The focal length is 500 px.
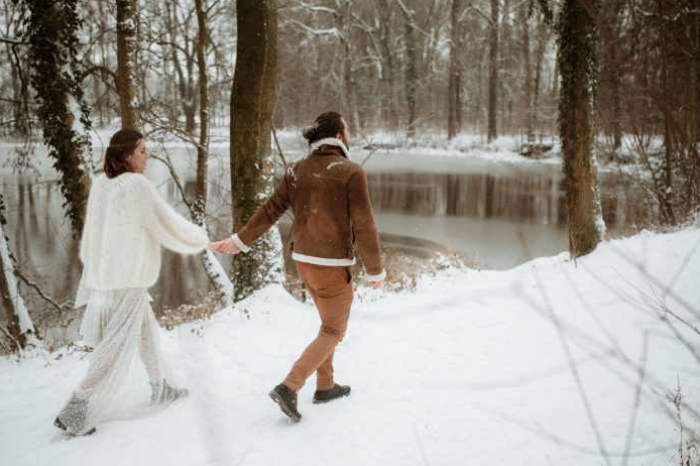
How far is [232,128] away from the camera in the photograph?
5.65 m

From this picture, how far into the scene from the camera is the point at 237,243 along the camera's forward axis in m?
3.61

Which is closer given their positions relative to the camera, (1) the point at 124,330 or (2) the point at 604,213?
(1) the point at 124,330

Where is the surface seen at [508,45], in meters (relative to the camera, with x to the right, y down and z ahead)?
(9.69, -11.42, 30.67)

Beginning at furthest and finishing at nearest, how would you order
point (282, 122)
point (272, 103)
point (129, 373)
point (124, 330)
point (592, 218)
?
point (282, 122)
point (592, 218)
point (272, 103)
point (129, 373)
point (124, 330)

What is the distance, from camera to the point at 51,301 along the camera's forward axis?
26.0ft

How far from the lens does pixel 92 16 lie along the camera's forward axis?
7.72m

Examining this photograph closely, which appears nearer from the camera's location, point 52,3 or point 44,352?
point 44,352

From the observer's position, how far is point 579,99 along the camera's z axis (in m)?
6.86

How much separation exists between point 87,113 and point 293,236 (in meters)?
4.97

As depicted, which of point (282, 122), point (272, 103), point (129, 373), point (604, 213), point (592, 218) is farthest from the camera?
point (282, 122)

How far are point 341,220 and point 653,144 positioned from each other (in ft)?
55.5

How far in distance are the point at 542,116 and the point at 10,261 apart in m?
29.8

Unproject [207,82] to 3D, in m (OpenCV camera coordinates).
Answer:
(-3.02, -3.19, 10.48)

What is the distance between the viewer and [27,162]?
25.5 feet

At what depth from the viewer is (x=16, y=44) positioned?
702 centimetres

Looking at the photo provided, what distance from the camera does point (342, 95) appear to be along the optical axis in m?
19.7

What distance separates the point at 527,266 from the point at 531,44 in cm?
2993

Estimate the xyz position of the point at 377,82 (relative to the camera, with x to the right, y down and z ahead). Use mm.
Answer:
(2085, -11384, 37721)

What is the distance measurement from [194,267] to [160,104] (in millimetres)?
5739

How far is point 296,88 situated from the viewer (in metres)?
14.3

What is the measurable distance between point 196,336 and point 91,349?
925 mm

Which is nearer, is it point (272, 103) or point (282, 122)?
point (272, 103)
